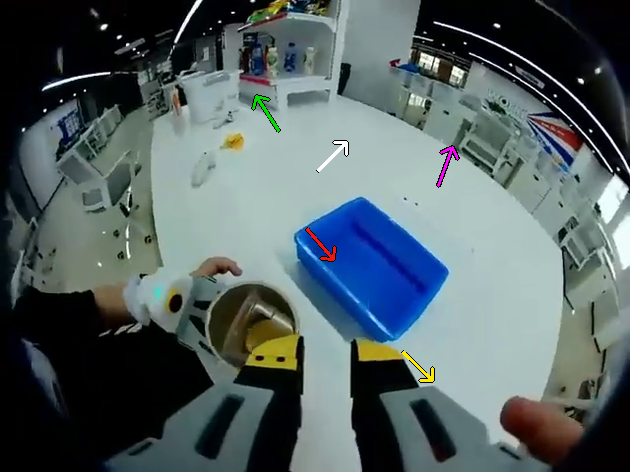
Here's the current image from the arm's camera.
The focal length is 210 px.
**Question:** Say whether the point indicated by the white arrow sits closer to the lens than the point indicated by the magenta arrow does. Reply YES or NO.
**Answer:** YES

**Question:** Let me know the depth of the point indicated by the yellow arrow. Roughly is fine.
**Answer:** 261 millimeters

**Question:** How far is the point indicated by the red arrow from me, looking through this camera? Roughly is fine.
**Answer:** 397 millimeters

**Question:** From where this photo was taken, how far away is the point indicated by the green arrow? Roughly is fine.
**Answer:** 957 millimeters

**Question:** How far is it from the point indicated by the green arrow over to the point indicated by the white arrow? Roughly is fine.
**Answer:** 721 millimeters

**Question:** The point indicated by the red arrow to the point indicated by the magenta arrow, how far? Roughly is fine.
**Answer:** 2287 millimeters

